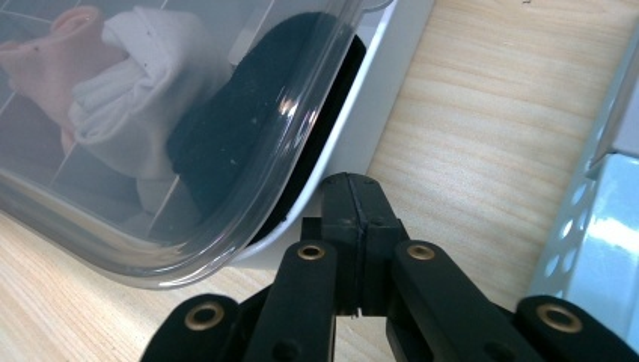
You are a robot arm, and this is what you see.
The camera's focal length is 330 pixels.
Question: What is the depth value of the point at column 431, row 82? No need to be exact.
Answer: 0.18m

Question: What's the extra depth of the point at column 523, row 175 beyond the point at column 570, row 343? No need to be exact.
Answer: 0.10m

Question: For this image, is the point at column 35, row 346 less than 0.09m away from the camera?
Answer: no

